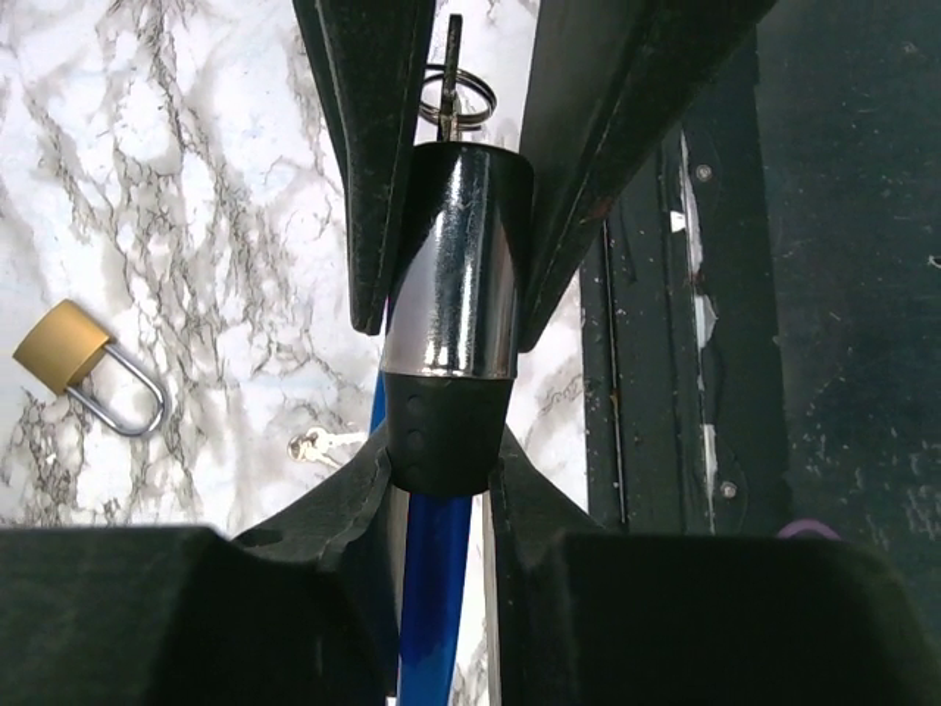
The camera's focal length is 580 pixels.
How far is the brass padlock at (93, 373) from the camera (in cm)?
42.1
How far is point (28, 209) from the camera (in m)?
0.438
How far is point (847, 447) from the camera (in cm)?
42.9
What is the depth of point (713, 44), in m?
0.074
